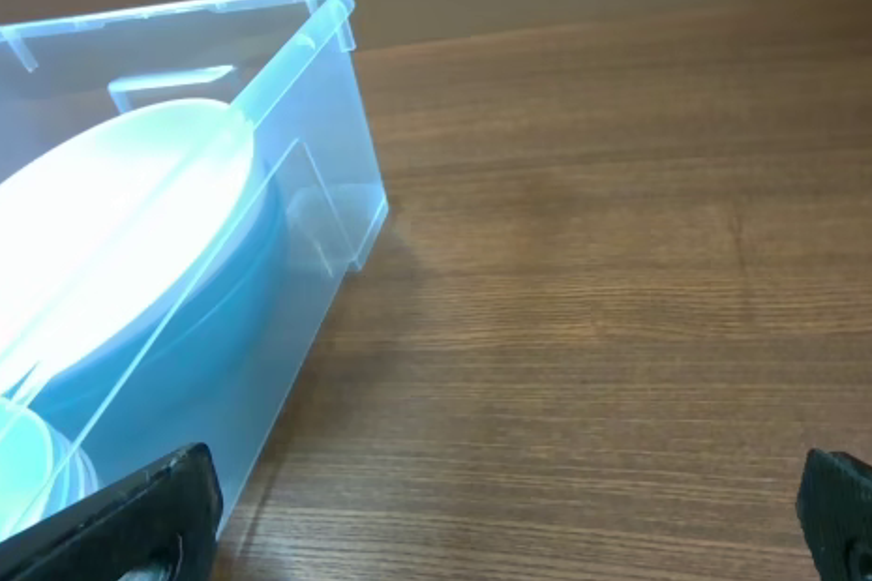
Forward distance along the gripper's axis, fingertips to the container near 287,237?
The container near 287,237 is 7.6 in ahead.

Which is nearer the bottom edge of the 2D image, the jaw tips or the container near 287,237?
The jaw tips are nearer the bottom of the 2D image than the container near 287,237.

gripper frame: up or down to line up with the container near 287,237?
Go down.

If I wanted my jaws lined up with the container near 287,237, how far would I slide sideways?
Maybe 4.5 in to the left.

